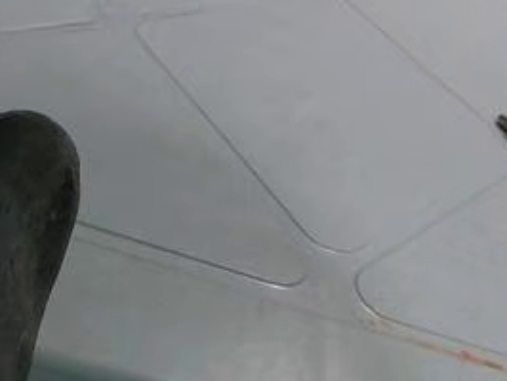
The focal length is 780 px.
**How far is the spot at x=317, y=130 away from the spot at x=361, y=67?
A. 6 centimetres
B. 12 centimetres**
A

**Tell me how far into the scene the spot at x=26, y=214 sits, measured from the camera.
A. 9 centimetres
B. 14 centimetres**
A

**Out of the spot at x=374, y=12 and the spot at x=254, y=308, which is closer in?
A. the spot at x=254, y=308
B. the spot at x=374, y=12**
A

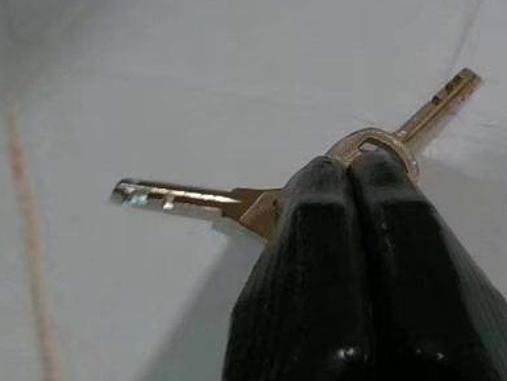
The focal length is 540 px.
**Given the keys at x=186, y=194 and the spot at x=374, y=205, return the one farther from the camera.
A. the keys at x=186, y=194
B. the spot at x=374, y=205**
A

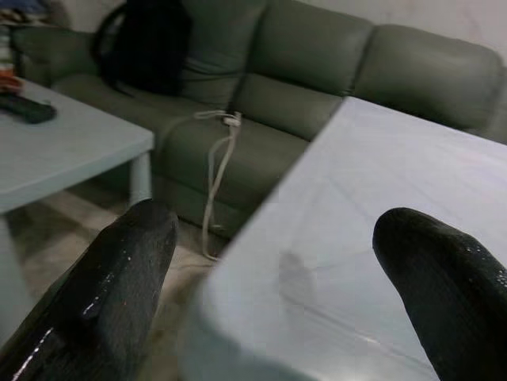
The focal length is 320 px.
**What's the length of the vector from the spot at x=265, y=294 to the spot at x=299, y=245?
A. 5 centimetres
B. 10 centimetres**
A

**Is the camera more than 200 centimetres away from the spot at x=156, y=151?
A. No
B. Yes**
A

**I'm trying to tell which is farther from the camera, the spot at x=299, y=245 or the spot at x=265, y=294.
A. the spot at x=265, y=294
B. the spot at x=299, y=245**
B

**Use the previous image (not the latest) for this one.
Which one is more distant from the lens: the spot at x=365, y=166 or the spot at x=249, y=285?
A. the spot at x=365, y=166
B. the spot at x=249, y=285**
A

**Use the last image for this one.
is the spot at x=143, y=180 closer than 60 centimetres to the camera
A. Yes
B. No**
B

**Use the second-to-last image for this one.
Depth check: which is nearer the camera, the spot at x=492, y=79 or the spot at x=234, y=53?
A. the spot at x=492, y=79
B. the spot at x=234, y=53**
A

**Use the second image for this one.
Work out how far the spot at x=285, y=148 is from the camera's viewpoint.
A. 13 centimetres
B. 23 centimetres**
A

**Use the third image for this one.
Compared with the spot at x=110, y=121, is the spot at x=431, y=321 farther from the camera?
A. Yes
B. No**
B

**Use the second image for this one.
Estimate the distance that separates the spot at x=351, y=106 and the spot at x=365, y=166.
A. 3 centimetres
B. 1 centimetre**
A

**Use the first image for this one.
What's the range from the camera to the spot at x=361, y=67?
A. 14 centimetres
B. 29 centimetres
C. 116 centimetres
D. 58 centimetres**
B

